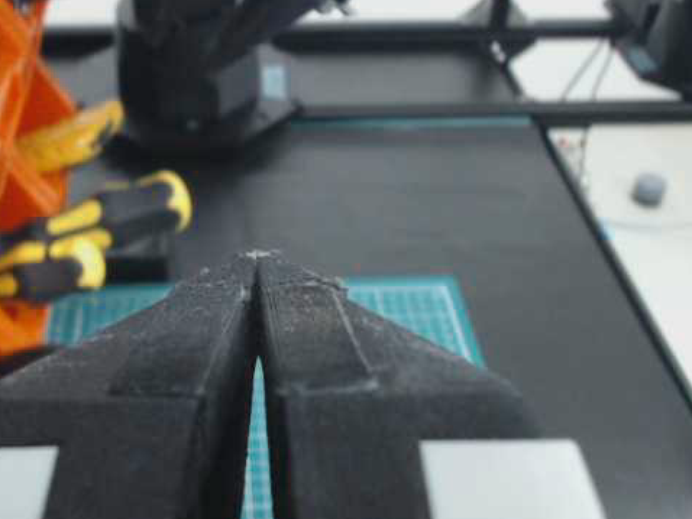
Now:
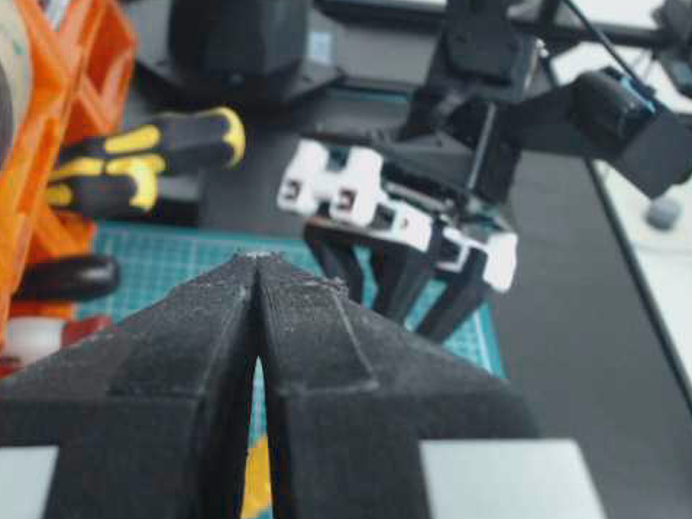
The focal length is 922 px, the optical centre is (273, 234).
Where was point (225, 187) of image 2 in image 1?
[189, 238]
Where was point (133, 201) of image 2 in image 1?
[80, 283]
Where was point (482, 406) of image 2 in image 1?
on the gripper
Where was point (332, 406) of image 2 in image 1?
on the gripper
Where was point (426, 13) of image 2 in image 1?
[378, 32]
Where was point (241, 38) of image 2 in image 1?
[191, 85]
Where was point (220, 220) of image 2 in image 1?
[190, 270]
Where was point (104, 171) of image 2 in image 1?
[47, 255]
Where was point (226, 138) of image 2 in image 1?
[170, 204]
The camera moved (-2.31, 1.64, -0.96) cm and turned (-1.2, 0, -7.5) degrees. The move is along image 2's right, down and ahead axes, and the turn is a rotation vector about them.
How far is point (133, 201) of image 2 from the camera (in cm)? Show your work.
Match in image 1: (80, 283)
Lens distortion: small
Corrected for the turn = (80, 283) rotated by (1.2, 0, 7.5) degrees = (77, 238)
Disparity in x = 77 - 133 = -56 px
Pixels from centre = 77 - 273 = -196 px
Depth = (focal length * move right - pixels from centre * move ahead) / disparity = (922 * (-2.31) - (-196) * (-0.96)) / (-56) = (-2129.82 - 188.16) / (-56) = -2317.98 / (-56) = 41.4 cm
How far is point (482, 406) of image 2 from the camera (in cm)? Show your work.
Match in image 1: it moves with the camera, so can't triangulate
Depth by eye ≈ 7.6 cm
